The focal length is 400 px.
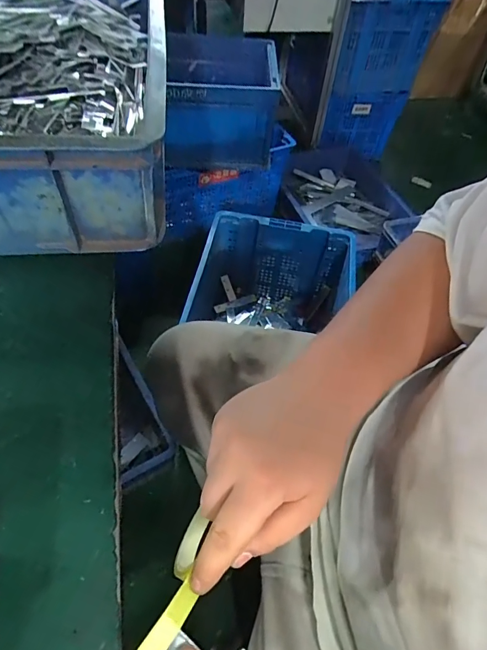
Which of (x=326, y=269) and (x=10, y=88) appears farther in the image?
(x=326, y=269)

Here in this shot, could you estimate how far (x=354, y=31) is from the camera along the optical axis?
4.865 feet

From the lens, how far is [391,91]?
1787 mm

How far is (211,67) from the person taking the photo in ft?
4.500

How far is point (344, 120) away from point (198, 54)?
0.799 meters

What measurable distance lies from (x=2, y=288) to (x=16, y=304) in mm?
25

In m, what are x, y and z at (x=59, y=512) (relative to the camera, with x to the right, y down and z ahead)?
(-0.126, 0.127, 0.270)

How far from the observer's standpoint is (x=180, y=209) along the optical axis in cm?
151.3

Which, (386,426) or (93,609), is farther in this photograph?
(386,426)

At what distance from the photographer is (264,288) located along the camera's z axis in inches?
52.86

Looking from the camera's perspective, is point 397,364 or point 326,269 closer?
point 397,364

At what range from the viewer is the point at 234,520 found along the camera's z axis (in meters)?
0.217

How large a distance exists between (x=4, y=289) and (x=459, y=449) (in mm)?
405

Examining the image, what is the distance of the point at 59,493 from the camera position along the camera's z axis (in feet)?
0.907

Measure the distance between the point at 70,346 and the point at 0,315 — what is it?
0.252 ft

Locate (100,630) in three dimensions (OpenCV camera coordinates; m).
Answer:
(-0.085, 0.181, 0.234)

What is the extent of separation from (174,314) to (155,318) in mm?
72

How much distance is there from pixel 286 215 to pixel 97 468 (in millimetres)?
1442

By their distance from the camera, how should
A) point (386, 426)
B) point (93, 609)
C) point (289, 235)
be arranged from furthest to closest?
point (289, 235) → point (386, 426) → point (93, 609)

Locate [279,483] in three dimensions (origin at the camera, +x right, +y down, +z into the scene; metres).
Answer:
(0.020, 0.090, 0.223)

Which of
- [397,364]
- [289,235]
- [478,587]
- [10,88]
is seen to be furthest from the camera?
[289,235]

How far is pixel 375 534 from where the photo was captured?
0.982 ft

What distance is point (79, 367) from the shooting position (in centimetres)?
33.8
